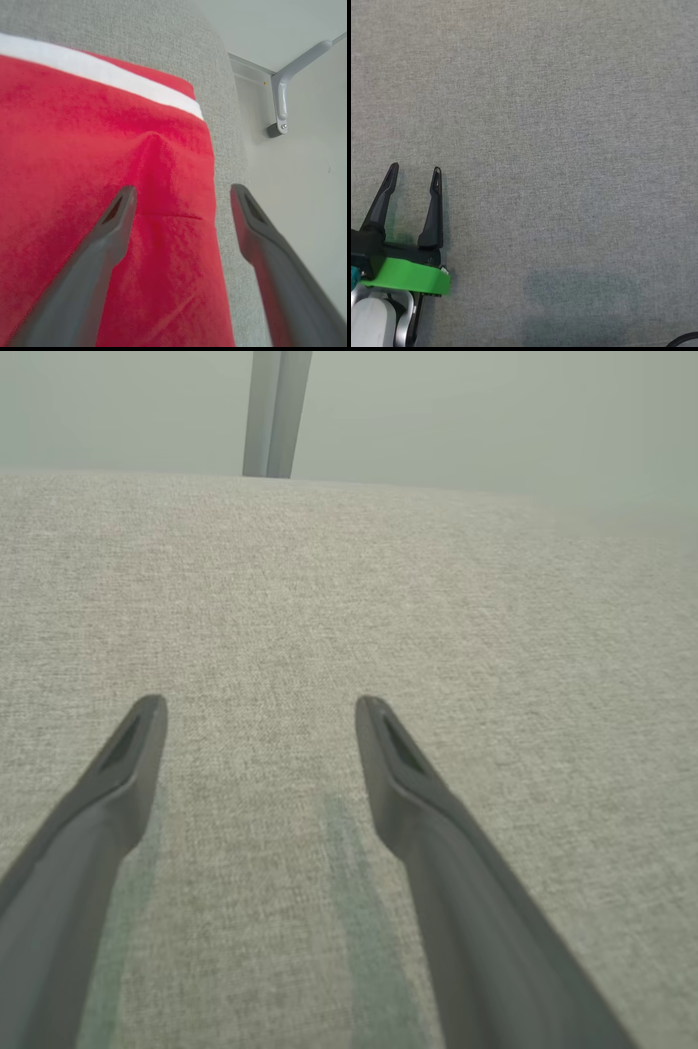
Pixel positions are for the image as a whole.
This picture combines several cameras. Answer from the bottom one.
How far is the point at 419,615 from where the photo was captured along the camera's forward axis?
192mm

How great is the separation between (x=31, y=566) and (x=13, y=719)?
0.257 ft

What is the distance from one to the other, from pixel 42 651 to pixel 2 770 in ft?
0.143

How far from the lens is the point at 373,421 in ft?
1.935

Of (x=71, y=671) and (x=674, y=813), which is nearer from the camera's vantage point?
(x=71, y=671)

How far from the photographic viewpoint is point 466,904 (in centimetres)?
7.2

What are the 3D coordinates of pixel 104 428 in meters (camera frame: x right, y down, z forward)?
(-0.258, -0.294, 0.459)

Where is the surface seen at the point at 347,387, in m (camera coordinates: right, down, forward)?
(0.000, -0.362, 0.548)

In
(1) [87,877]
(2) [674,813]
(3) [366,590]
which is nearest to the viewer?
(1) [87,877]

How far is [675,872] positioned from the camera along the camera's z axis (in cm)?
13.9

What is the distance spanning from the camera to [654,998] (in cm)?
11.4

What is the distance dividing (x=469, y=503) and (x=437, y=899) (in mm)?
271

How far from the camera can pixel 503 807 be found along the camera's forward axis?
137 mm

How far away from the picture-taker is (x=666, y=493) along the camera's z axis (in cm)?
85.1

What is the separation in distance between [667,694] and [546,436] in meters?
0.645

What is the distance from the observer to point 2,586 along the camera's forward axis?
14.4 cm

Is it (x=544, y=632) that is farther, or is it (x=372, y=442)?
(x=372, y=442)
